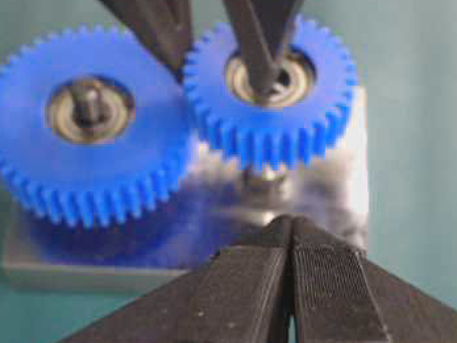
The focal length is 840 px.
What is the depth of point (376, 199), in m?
0.375
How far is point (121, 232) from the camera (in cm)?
33.8
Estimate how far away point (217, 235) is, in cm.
34.0
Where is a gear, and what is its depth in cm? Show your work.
Position in the image: (303, 120)
Opposite edges: (188, 101), (354, 89)
Size in the image = sqrt((354 - 188)**2 + (101 - 89)**2) = 166 px
True size ~ 5.7 cm
Depth = focal length * true size / size in the image = 840 * 5.7 / 166 = 28.8 cm
